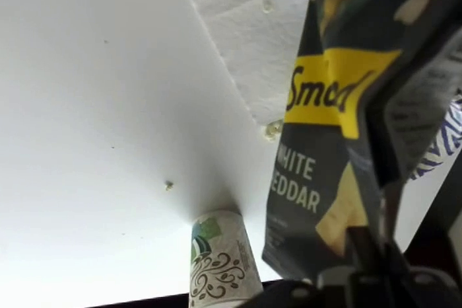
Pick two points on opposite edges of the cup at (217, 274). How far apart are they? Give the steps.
Actual span ~ 7.3 cm
Endpoints: (190, 272), (259, 278)
Span in the image = sqrt((259 - 190)**2 + (278 - 272)**2) = 69 px
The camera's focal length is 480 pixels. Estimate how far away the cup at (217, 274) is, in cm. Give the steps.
Depth = focal length * actual span / span in the image = 480 * 7.3 / 69 = 50.8 cm
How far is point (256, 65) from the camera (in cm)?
36.8
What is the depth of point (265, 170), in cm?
49.0
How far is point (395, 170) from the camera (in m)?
0.141
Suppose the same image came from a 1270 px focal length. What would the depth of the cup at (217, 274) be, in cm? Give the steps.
Depth = focal length * actual span / span in the image = 1270 * 7.3 / 69 = 134.4 cm
